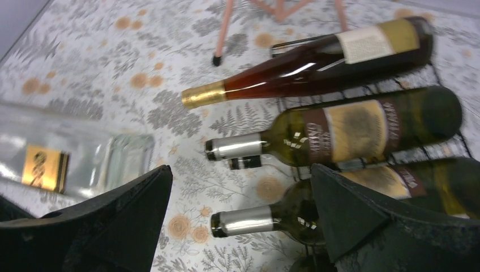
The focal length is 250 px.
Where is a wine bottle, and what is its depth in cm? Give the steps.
Position in the image: (354, 58)
Edge pixels: (181, 100), (432, 37)
Apparent size = sqrt((432 - 181)^2 + (100 - 37)^2) = 259 px
Actual size ≈ 32.0 cm
Depth = focal length * actual size / apparent size = 250 * 32.0 / 259 = 30.9 cm
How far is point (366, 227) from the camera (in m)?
0.082
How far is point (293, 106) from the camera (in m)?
0.475
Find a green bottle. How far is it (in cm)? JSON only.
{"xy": [435, 184], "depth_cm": 24.0}
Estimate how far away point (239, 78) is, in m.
0.332
